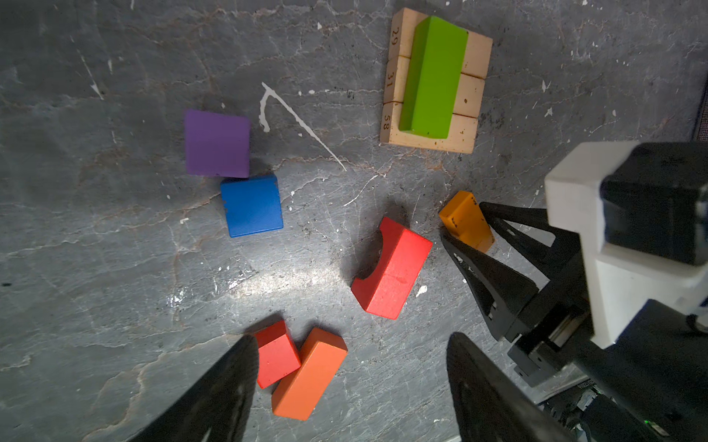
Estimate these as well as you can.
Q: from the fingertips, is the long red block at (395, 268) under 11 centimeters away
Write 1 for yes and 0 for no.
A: 1
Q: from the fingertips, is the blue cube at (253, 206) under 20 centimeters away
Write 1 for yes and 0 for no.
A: 1
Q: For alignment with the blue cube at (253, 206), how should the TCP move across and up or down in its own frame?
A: left 5.5 centimeters, then up 2.6 centimeters
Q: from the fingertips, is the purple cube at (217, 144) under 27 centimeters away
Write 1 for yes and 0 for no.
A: 1
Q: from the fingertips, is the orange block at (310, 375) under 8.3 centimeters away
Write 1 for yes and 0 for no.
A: 0
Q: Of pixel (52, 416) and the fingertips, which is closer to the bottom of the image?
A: pixel (52, 416)
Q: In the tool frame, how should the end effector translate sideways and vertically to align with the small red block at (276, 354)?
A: left 5.1 centimeters, then down 7.0 centimeters
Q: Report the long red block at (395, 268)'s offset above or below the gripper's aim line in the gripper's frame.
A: down 2.3 centimeters
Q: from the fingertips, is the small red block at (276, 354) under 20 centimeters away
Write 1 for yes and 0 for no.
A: 1
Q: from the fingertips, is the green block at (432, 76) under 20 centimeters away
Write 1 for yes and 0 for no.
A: 1
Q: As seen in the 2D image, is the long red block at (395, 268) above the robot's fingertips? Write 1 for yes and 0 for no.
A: 1
